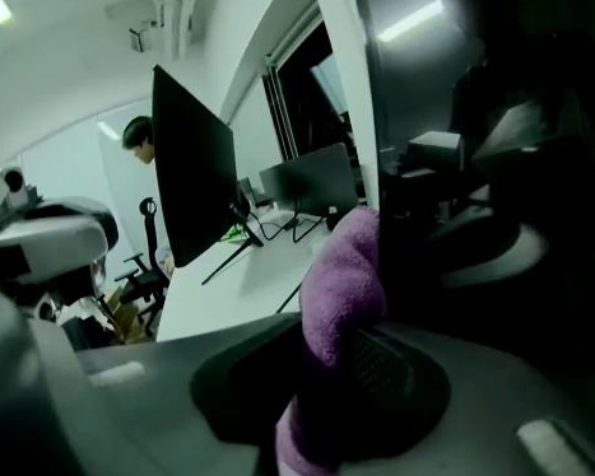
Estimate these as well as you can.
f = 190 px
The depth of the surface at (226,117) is 82.2in.
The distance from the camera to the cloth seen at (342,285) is 3.6in.
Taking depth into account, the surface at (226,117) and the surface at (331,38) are 83.9in apart.
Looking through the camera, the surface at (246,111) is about 65.2in away.
